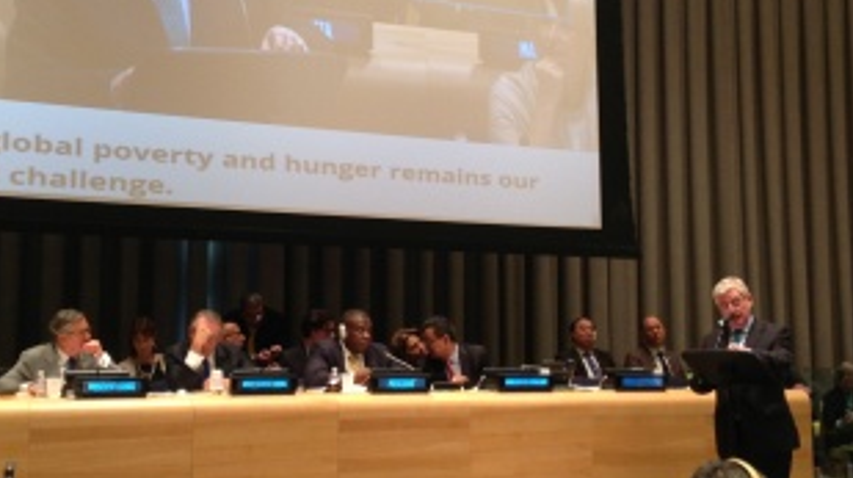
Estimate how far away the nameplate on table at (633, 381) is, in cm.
585.5
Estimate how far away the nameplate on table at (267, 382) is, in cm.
509.4
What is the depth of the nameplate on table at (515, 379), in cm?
565.2
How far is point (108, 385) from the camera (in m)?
4.820
